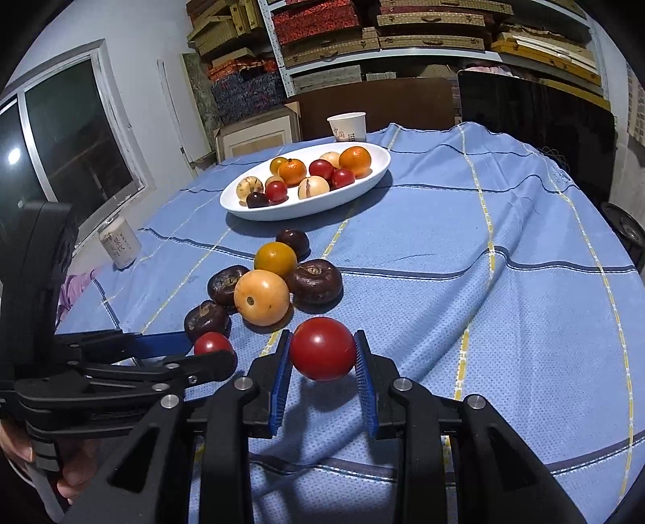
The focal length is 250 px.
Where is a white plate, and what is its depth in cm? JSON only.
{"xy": [294, 208], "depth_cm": 25.7}
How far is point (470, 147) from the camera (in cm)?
37.5
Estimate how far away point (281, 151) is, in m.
0.604
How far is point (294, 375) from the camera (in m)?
0.153
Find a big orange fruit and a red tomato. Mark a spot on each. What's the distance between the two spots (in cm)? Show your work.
Big orange fruit: pixel (354, 159), depth ≈ 31.8 cm
Red tomato: pixel (321, 348), depth ≈ 10.1 cm
Offset across the image ≈ 19.7 cm
Depth offset = 31.8 - 10.1 = 21.7 cm
Total distance = sqrt(offset across the image^2 + depth offset^2) = sqrt(19.7^2 + 21.7^2) = 29.3 cm
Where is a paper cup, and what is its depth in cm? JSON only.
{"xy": [348, 126], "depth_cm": 39.1}
